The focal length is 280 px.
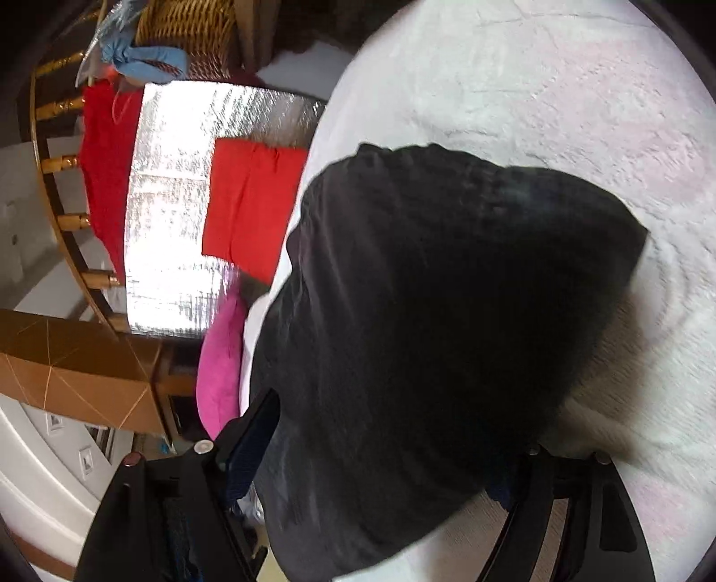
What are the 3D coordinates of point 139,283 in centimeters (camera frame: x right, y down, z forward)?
(-85.1, -12.4, 79.8)

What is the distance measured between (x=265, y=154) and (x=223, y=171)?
16.8 centimetres

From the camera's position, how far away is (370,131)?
22.2cm

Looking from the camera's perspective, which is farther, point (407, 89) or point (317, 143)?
point (317, 143)

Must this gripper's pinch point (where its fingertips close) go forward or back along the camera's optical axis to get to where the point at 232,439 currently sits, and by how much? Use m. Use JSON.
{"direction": "back", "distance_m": 0.051}

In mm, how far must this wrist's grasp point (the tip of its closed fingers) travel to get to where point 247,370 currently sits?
576

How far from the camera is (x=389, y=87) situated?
193 millimetres

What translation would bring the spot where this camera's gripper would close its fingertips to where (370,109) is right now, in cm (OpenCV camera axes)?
(0.8, -25.1, 9.9)

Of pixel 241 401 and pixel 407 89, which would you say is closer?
pixel 407 89

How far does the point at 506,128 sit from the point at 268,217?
2.220ft

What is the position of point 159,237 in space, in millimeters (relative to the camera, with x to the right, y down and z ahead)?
(-718, -275, 756)

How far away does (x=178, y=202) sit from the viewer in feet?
2.376

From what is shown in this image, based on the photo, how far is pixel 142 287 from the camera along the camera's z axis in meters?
0.812

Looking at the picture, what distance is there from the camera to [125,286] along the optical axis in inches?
30.66

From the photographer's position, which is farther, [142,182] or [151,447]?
[151,447]

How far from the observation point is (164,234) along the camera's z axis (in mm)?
759

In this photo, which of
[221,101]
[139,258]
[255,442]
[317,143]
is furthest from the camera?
[139,258]

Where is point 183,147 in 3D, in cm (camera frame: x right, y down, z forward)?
(-57.1, -53.9, 62.1)

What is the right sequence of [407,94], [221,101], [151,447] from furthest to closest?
1. [151,447]
2. [221,101]
3. [407,94]

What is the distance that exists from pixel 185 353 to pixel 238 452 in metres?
1.174

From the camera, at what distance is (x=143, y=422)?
89.3 cm

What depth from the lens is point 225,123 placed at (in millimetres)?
631

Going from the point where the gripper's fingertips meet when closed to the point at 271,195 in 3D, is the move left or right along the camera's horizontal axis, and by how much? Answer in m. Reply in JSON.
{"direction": "left", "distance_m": 0.235}

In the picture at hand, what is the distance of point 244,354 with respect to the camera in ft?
2.138

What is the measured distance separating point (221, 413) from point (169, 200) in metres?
0.709

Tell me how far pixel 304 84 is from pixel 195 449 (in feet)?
3.269

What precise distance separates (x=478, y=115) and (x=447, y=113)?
0.098 feet
